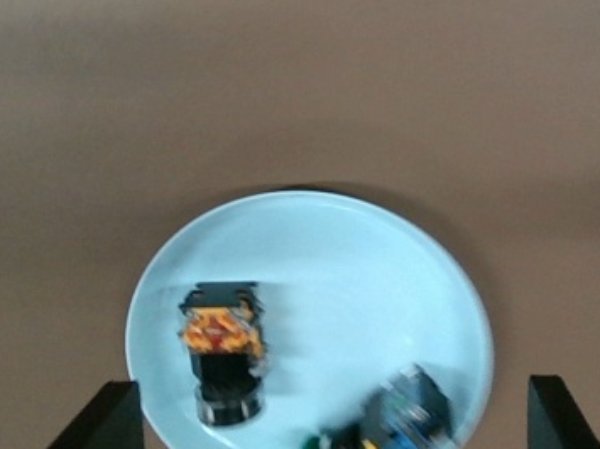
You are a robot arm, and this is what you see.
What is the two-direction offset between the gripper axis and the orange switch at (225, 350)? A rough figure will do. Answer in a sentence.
Aligning the claw with the orange switch at (225, 350) in the gripper frame takes 65 mm to the left and 50 mm down.

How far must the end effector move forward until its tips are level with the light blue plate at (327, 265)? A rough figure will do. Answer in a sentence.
The light blue plate at (327, 265) lies ahead of the gripper tips, along the gripper axis, by 168 mm.

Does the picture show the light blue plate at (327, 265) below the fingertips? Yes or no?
No.

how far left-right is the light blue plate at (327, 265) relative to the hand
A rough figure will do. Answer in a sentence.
Compared with the fingertips, the light blue plate at (327, 265) sits off to the side by 17 mm to the left.

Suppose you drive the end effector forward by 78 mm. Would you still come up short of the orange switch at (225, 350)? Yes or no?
Yes

